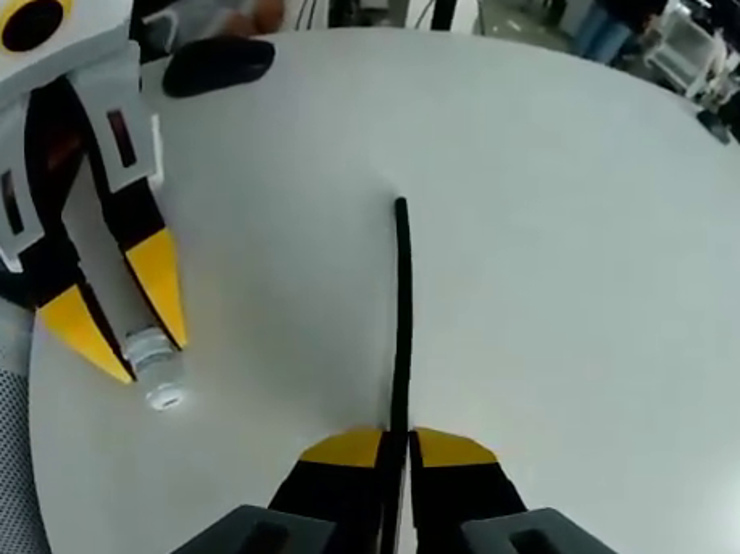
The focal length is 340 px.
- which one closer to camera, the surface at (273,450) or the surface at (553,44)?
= surface at (273,450)
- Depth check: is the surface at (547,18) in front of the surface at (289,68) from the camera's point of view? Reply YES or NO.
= NO.
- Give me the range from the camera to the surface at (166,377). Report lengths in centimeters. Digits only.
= 13
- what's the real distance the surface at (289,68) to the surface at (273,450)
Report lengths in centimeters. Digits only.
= 28
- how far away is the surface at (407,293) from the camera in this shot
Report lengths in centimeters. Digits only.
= 15
